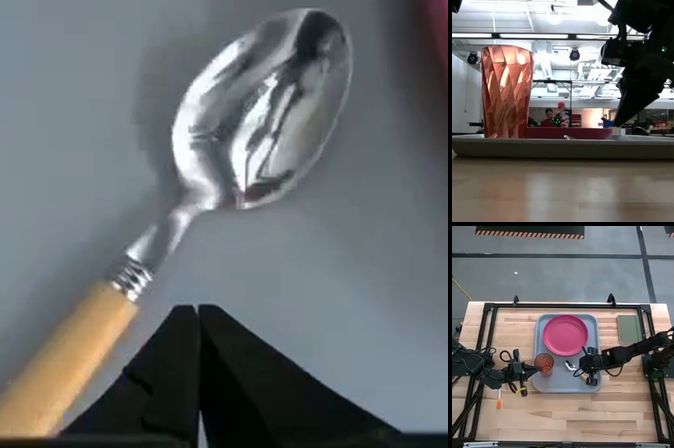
[request] Am I right that point (90,266) is closer to the camera than point (413,137), or not? (Y/N)
[reply] Y
[request] Estimate depth: the spoon at pixel (247,106). Use mm. No need to be exact. Don't use digits.
[reply] One hundred sixty-four millimetres
[request] What depth does the camera see point (95,41) at, in mm? No need to be exact. Don't use digits.
[reply] One hundred sixty millimetres
[request] what is distance of point (387,310) to the camera
Use mm. No need to be exact. Don't use digits.
[reply] One hundred sixty-two millimetres
[request] what is distance of point (99,220) to the camera
Use mm. No need to be exact. Don't use digits.
[reply] One hundred fifty millimetres
